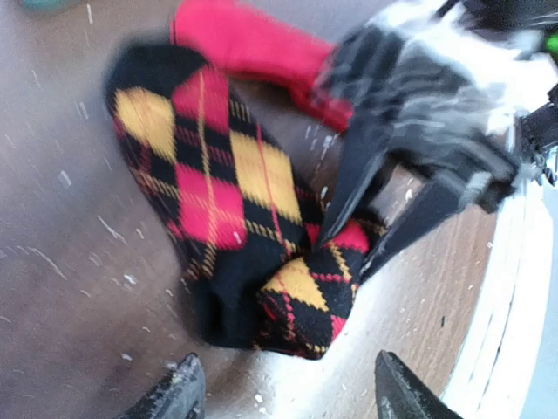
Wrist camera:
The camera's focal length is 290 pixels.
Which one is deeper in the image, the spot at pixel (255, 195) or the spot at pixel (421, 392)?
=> Farther: the spot at pixel (255, 195)
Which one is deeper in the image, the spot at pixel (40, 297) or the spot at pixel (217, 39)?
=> Farther: the spot at pixel (217, 39)
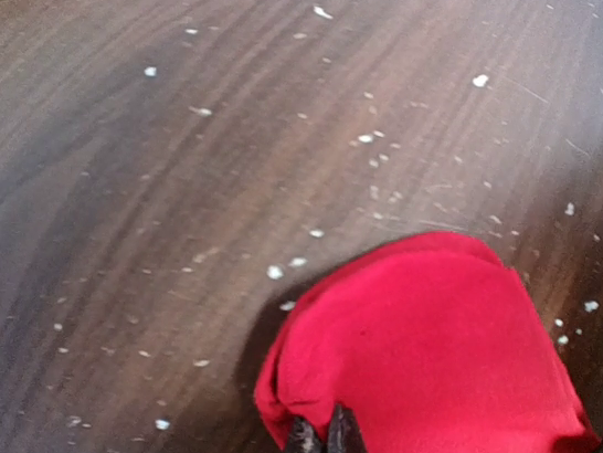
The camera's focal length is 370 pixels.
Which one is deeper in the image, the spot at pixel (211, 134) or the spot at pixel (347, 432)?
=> Farther: the spot at pixel (211, 134)
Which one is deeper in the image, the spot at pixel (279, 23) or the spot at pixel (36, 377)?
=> Farther: the spot at pixel (279, 23)
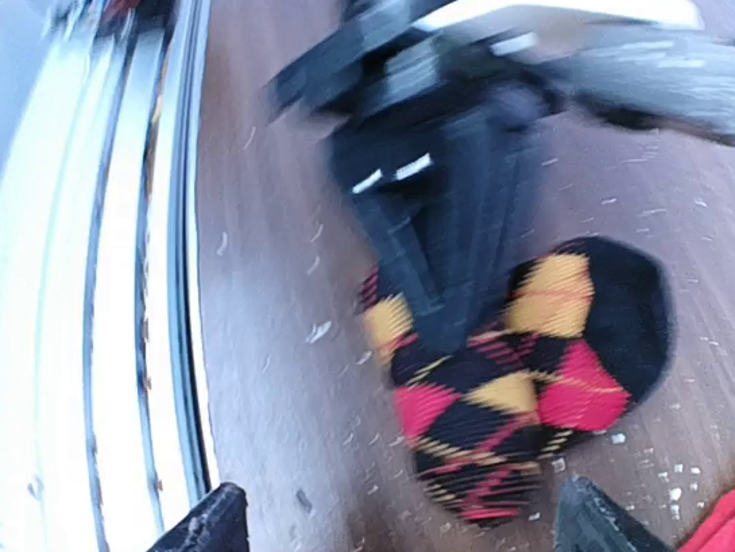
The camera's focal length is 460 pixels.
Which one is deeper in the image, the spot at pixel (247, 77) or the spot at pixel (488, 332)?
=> Farther: the spot at pixel (247, 77)
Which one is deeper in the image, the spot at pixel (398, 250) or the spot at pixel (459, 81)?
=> Farther: the spot at pixel (398, 250)
